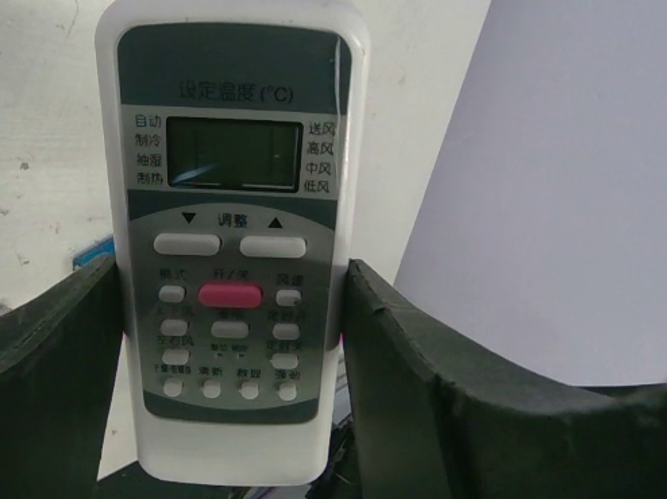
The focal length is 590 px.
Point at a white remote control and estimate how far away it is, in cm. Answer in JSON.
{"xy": [230, 64], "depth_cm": 11.0}
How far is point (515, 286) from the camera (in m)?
0.75
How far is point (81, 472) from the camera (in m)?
0.11
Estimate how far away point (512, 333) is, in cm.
75.6
